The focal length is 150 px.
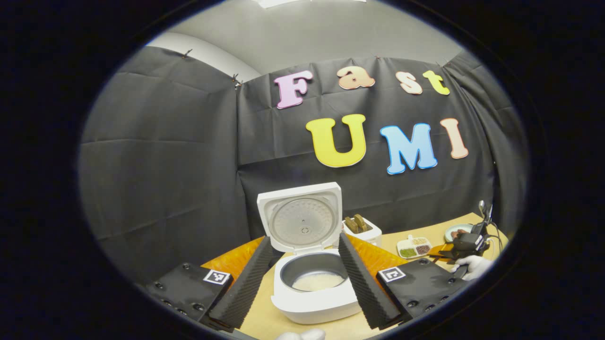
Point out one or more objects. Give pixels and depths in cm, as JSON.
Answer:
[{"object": "open rice cooker", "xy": [314, 284], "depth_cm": 39.8}]

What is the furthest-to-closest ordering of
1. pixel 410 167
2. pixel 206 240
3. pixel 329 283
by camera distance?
pixel 410 167, pixel 206 240, pixel 329 283

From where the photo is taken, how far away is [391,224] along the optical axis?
79.8 cm

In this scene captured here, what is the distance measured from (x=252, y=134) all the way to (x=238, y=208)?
1.972 ft

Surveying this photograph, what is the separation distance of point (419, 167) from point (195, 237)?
4.524ft

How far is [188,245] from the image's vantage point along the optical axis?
52.0cm

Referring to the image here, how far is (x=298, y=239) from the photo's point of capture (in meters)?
0.481

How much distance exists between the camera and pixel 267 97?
0.993 meters

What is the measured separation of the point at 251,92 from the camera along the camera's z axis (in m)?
1.031

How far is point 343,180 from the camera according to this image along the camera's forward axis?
867 millimetres

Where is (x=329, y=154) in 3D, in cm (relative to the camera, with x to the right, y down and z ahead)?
(15.5, -11.3, 87.5)

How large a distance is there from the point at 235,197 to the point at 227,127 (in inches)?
22.42

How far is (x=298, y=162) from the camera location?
3.039ft

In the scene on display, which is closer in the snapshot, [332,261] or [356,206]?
[332,261]

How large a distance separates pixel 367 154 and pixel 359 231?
0.496 metres

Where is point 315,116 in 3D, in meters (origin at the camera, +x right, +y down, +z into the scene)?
(0.076, -0.396, 0.902)

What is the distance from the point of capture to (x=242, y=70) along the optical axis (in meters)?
1.925

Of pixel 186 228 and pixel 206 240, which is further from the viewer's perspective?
pixel 206 240
